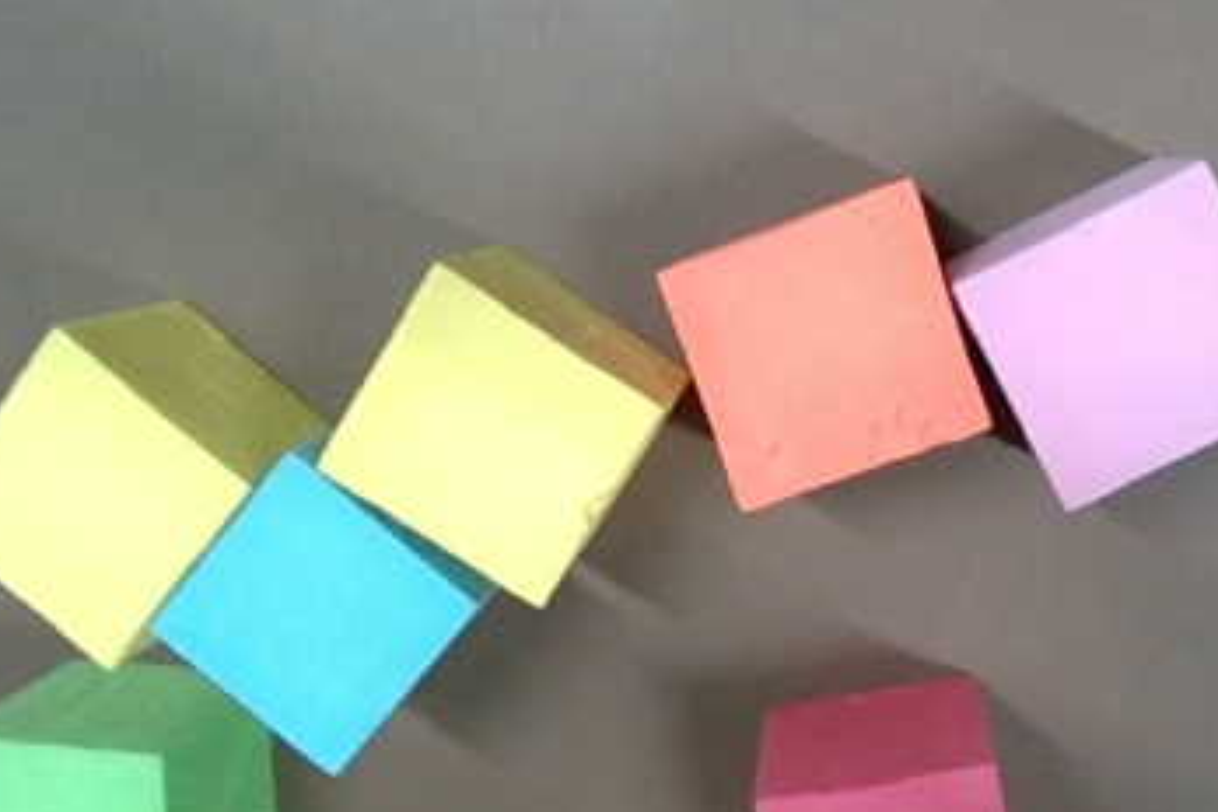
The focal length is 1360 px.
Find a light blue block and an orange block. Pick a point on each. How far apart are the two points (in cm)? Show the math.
Light blue block: at (320, 607), depth ≈ 33.0 cm
Orange block: at (820, 334), depth ≈ 31.0 cm
Gap in the image plane ≈ 13.8 cm
Depth gap = 33.0 - 31.0 = 2.0 cm
Distance = √(gap in the image plane² + depth gap²) = √(13.8² + 2.0²) = 13.9 cm
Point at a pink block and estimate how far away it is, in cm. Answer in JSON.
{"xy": [880, 782], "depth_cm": 33.3}
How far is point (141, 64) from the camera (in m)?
0.364
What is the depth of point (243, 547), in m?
0.328
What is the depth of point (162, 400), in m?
0.327
